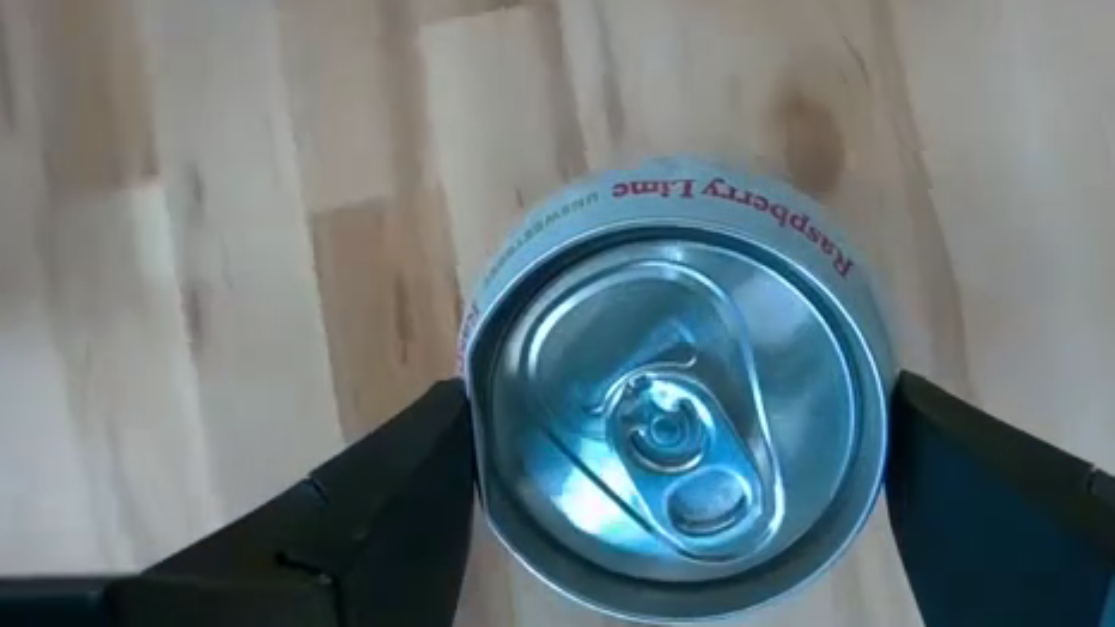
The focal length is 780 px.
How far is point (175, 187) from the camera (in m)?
0.241
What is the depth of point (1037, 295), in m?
0.219
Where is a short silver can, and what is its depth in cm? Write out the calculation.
Pixel: (678, 355)
Opposite edges: (646, 164), (717, 616)
Size in pixels = √((717 − 646)² + (616 − 164)²) = 458 px
Actual size ≈ 5.9 cm
Distance = focal length × actual size ÷ size in pixels = 780 × 5.9 ÷ 458 = 10.0 cm
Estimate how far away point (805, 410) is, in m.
0.095
